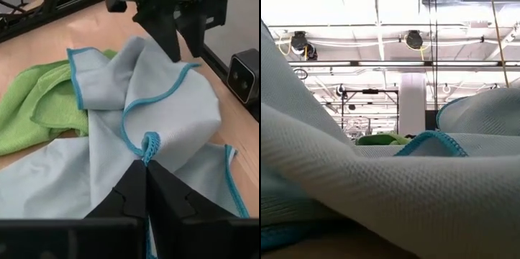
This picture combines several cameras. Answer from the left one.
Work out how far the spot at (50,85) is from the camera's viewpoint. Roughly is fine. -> 33cm from the camera.
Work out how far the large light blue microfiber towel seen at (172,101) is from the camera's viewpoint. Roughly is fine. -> 27cm from the camera.
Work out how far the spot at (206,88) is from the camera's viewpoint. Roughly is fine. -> 26cm from the camera.
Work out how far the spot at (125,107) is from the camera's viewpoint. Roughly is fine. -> 28cm from the camera.
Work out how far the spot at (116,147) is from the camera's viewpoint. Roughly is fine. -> 25cm from the camera.
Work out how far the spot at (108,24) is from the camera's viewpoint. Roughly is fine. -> 49cm from the camera.
